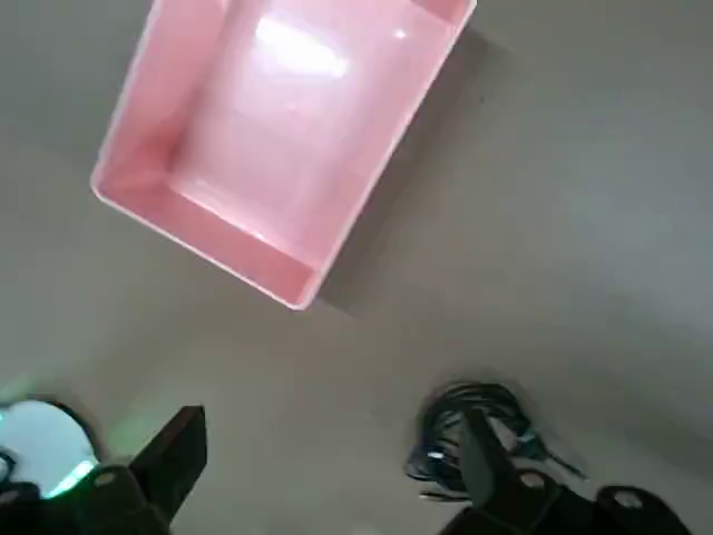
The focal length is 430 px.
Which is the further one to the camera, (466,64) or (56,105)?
(56,105)

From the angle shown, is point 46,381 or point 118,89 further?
point 46,381

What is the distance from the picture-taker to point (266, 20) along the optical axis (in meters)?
0.442

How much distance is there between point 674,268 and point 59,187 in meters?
0.712

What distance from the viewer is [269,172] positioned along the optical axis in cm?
48.5

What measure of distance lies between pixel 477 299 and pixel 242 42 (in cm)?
37.8

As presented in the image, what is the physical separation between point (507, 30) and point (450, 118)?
0.315 ft

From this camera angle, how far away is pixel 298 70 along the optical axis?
452 millimetres

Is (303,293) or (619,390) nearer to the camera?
(303,293)

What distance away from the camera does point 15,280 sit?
562mm

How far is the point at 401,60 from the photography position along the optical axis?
17.18 inches

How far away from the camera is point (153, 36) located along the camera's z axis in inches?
15.45

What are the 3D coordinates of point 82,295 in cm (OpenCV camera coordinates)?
(-35.7, 2.9, 55.6)

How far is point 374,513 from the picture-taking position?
0.592m

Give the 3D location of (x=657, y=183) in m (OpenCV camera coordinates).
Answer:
(0.308, -0.093, 0.441)

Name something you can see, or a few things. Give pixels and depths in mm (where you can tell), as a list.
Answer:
- cables [479, 395]
- pink box [279, 133]: 472 mm

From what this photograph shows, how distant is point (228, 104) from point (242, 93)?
19 millimetres

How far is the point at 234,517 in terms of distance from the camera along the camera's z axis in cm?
62.5
